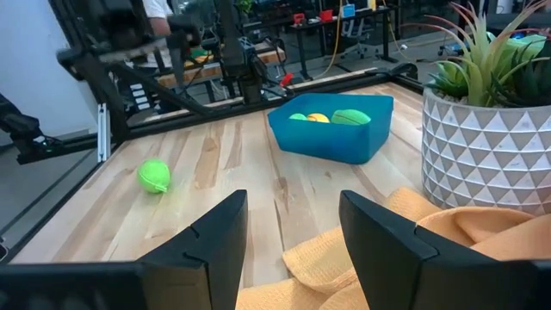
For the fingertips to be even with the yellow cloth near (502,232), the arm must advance 9.8 cm.
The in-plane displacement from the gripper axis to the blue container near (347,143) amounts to 9.5 cm right and 7.1 cm down.
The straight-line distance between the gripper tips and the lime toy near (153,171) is 40.2 cm.
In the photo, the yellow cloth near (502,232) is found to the right of the gripper.
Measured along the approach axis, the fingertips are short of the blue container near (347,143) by 28.9 cm.
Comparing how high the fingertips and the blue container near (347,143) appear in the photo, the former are lower.
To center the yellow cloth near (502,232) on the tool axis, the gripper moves 18.0 cm right and 8.7 cm down.
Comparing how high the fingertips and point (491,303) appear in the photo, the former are higher.
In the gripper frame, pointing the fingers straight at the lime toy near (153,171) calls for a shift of 20.7 cm left and 13.0 cm down.
